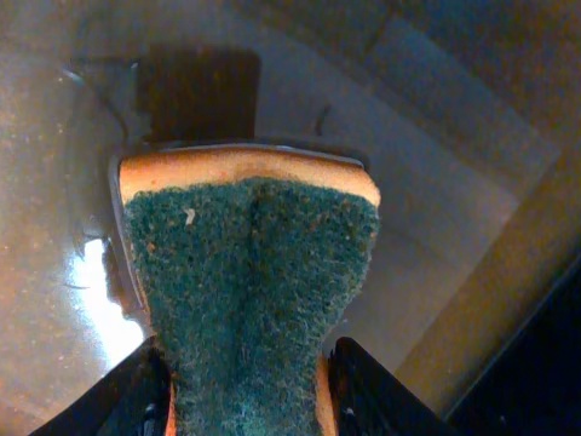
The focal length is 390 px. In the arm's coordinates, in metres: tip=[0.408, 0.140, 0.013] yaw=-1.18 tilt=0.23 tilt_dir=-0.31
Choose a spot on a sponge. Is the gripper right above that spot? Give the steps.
Sponge: pixel (253, 242)
Going straight down, the gripper lands at: (245, 357)
Offset right in the image ≈ 0.000 m
Offset up in the image ≈ 0.032 m
Image right, in the arm's axes = (cos(yaw), sin(yaw)) = (cos(-1.18), sin(-1.18)) = (0.381, -0.925)
Image up, in the arm's axes = (-sin(yaw), cos(yaw)) = (0.925, 0.381)
Move = offset right · image right + offset up · image up = 0.000 · (0.381, -0.925) + 0.032 · (0.925, 0.381) = (0.030, 0.012) m
Goal = tip + move = (0.408, 0.140) + (0.030, 0.012) = (0.438, 0.152) m
Distance to move = √(0.030² + 0.012²) = 0.032 m
Lined up (within 0.02 m)? 0.032 ≥ 0.02, so no
